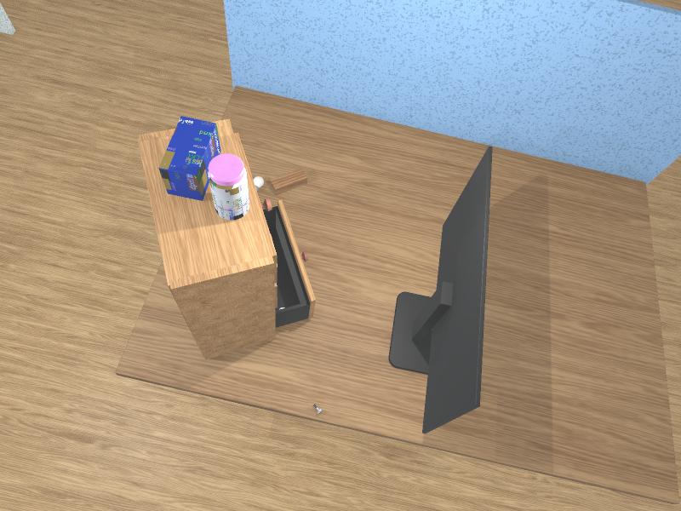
**Question:** Is the box located at (190, 157) less than 0.7 meters out from the lens?
**Answer:** No

**Question:** Please give distance of point (529, 338) from the jar located at (229, 186). Measure in meters. Roughly is fine. Digits only.
**Answer:** 1.0

**Question:** Work out how far the monitor located at (450, 310) is from the block located at (288, 181). Measure in meters. Roughly is fine. Digits only.
**Answer:** 0.7

